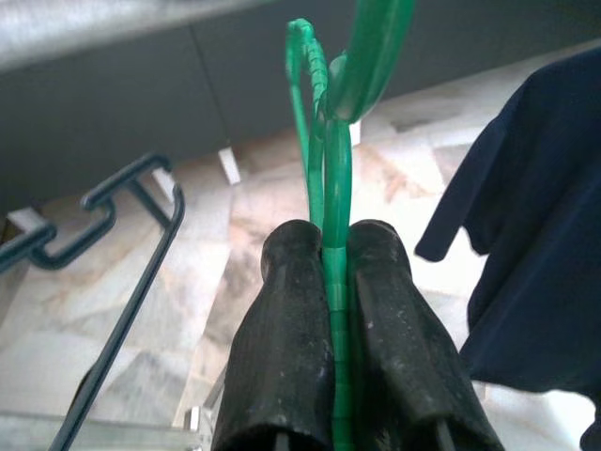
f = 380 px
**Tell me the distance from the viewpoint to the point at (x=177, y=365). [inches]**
34.0 inches.

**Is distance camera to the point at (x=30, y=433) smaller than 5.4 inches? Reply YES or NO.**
NO.

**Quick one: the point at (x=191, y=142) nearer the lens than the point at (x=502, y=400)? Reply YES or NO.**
NO.

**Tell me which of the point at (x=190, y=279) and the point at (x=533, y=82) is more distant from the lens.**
The point at (x=190, y=279).

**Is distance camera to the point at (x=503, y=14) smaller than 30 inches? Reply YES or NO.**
NO.

